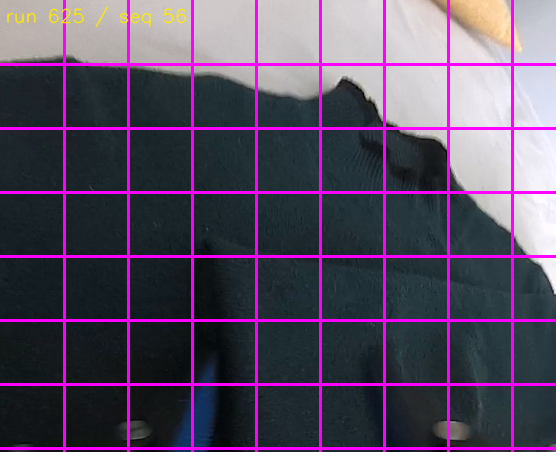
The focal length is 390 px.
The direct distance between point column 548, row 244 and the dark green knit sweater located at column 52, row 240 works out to 592 mm.
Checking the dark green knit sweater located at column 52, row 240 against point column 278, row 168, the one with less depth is the dark green knit sweater located at column 52, row 240.
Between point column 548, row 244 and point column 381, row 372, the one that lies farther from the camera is point column 548, row 244.
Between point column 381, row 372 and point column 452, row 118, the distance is 396 mm.
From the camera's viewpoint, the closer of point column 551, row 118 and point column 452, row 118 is point column 452, row 118.
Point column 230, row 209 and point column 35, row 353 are 93 mm apart.
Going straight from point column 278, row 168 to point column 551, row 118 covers 1776 mm.
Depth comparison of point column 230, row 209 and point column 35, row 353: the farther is point column 230, row 209.
